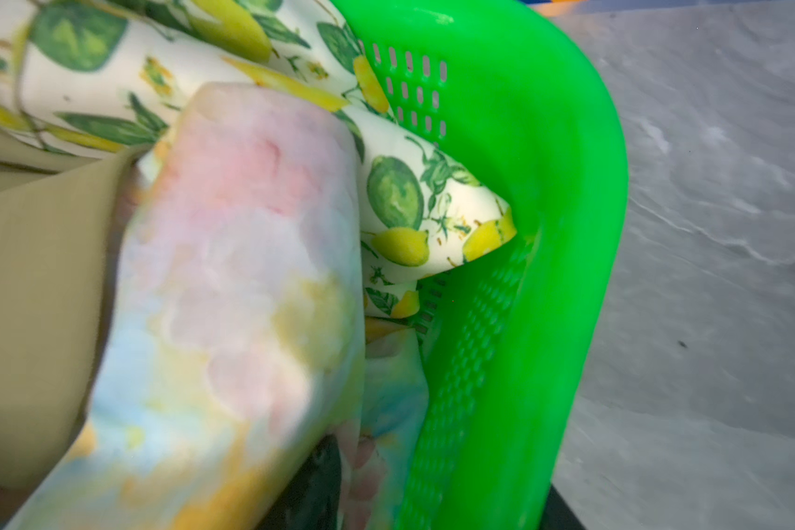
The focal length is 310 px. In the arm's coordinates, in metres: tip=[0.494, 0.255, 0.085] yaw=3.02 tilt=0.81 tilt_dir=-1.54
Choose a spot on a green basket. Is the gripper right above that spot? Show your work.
Green basket: at (493, 86)
Going straight down, the gripper lands at: (437, 424)
Gap right in the picture ~ 0.031 m
Gap up in the picture ~ 0.112 m
Picture right, in the arm's axes = (cos(yaw), sin(yaw)) = (cos(3.02), sin(3.02)) = (-0.993, 0.121)
Picture up, in the arm's axes = (-sin(yaw), cos(yaw)) = (-0.121, -0.993)
Move = gap right * picture right + gap up * picture up = 0.031 * (-0.993, 0.121) + 0.112 * (-0.121, -0.993) = (-0.044, -0.107) m
New position = tip + move = (0.494, 0.255) + (-0.044, -0.107) = (0.450, 0.148) m
Distance to move = sqrt((-0.044)**2 + (-0.107)**2) = 0.116 m
Lined up (within 0.02 m)? 0.116 >= 0.02, so no
